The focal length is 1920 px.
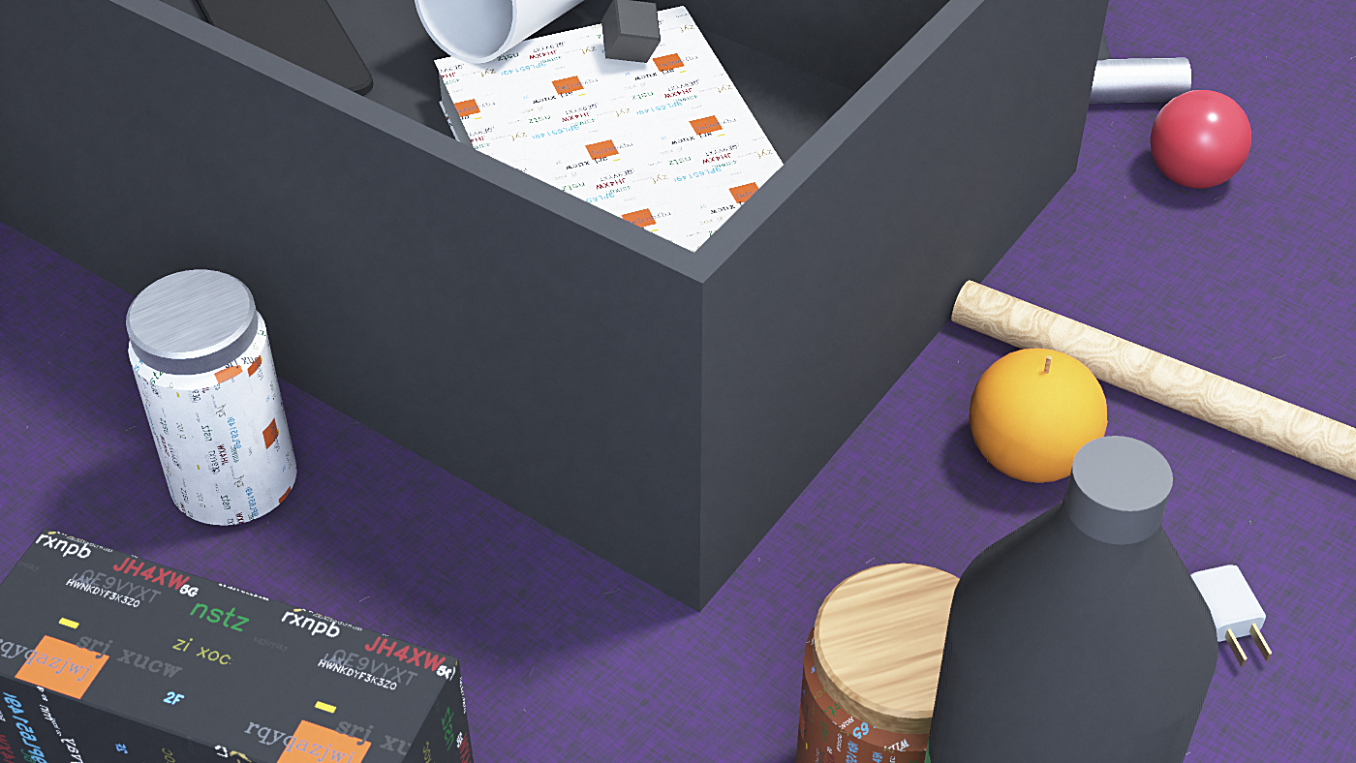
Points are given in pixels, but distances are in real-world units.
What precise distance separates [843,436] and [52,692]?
0.471m

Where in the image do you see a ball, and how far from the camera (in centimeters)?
(1200, 138), 110.1 centimeters

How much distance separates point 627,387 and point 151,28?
284mm

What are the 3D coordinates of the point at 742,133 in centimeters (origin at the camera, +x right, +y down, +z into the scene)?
(3.8, -14.5, 112.3)

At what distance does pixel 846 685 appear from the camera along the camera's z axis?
75.0 cm

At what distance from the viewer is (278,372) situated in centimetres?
103.4

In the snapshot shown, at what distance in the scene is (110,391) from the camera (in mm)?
1030

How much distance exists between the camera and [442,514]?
97.1 centimetres

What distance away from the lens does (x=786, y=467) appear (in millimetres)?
945

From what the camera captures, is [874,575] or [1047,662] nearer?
[1047,662]

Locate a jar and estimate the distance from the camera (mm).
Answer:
(211, 396), 893 mm

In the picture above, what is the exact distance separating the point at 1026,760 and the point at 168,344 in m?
0.453

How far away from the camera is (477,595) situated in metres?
0.936

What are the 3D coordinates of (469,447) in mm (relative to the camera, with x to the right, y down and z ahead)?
(-105, 33, 962)

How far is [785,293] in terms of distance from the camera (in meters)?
0.847

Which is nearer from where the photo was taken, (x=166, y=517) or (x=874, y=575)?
(x=874, y=575)

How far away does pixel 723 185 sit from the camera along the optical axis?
1.091 meters

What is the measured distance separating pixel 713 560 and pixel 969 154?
248 millimetres

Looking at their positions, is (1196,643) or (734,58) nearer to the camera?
(1196,643)
